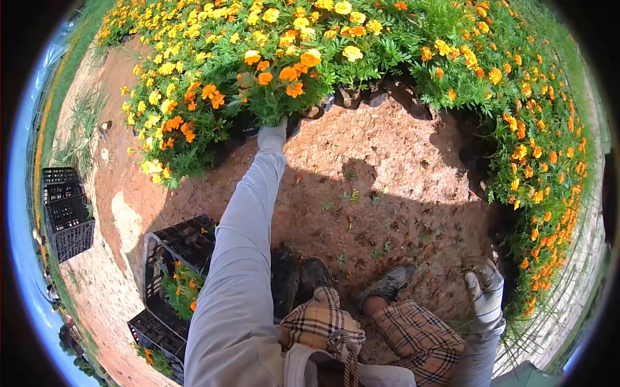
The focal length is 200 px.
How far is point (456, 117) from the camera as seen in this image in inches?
20.17

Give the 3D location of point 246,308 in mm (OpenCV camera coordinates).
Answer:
(-71, 117, 180)

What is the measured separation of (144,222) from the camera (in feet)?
2.346

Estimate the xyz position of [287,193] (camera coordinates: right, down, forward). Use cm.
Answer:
(-7.9, -1.6, 60.9)

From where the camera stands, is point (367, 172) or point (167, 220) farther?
point (167, 220)

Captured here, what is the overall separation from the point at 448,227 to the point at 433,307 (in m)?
0.352

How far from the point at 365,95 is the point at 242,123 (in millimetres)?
379

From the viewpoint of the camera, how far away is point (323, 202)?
0.596m

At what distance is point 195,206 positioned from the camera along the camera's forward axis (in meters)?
0.647

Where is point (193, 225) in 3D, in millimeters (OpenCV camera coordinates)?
(-388, 86, 556)

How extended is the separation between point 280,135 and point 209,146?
11.05 inches

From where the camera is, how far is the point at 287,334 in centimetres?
24.2

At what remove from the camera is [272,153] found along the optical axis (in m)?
0.417

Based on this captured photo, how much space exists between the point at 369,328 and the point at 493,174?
2.340ft

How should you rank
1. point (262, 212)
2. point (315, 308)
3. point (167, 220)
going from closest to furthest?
point (315, 308) < point (262, 212) < point (167, 220)

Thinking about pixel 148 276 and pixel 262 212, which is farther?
pixel 148 276

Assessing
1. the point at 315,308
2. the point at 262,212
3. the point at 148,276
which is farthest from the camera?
the point at 148,276

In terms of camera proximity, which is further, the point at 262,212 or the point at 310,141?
the point at 310,141

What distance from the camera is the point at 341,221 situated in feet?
1.972

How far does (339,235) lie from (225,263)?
43.0 cm

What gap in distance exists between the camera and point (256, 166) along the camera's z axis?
38.3cm

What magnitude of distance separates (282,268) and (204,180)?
40.6cm

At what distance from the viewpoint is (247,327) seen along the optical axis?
0.161 m
